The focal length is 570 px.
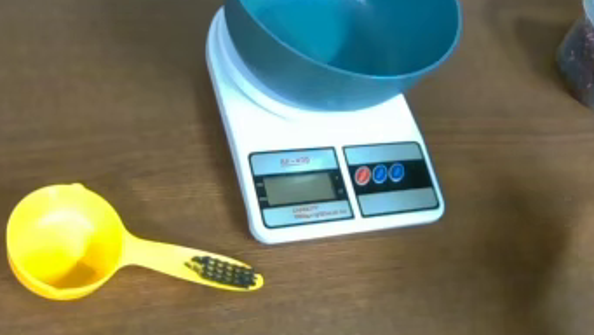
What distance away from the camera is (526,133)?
53.3 cm

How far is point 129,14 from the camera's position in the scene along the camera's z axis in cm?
44.9

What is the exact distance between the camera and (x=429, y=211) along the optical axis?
0.424 meters

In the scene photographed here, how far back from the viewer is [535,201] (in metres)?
0.490

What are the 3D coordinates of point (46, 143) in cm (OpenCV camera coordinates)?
(-16.7, -1.6, 36.4)

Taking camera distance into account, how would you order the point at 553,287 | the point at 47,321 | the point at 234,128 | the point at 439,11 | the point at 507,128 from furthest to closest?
the point at 507,128, the point at 553,287, the point at 439,11, the point at 234,128, the point at 47,321

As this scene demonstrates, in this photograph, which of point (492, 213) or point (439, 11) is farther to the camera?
point (492, 213)

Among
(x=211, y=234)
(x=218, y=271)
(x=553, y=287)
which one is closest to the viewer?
(x=218, y=271)

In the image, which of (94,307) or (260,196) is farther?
(260,196)

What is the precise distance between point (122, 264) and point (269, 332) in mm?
101

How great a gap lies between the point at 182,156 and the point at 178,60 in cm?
8.9

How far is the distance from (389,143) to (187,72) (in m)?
0.163

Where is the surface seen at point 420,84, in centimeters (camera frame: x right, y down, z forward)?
(10.8, -7.2, 51.9)

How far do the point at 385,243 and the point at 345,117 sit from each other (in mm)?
96

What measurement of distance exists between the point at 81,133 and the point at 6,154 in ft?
0.165

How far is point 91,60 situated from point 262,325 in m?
0.230

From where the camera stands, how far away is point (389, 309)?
1.268 ft

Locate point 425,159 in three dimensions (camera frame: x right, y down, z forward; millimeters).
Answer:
(97, -5, 443)

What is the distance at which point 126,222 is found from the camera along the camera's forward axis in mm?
353

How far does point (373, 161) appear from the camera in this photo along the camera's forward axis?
42.4cm

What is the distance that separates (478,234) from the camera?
449mm

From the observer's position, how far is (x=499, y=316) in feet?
1.361
